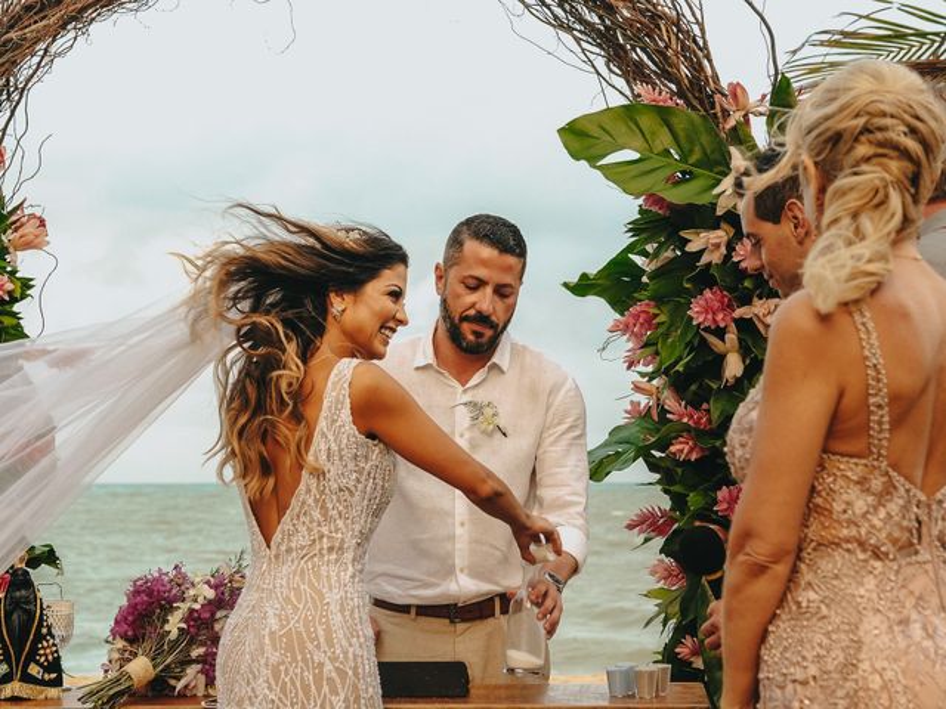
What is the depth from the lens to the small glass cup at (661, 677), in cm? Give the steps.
Opposite edges: (661, 663), (664, 695)
Physical span parallel to the image plane ~ 10.0 cm
Span in the image = sqrt((664 - 661)**2 + (695 - 663)**2) = 32 px
Focal length ~ 1490 px
Distance = focal length * physical span / span in the image = 1490 * 10.0 / 32 = 465.6 cm
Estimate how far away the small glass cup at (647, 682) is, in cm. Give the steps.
Opposite edges: (648, 665), (648, 699)
Physical span parallel to the image plane ~ 10.6 cm
Span in the image = 699 - 665 = 34 px
Distance = focal length * physical span / span in the image = 1490 * 10.6 / 34 = 464.5 cm
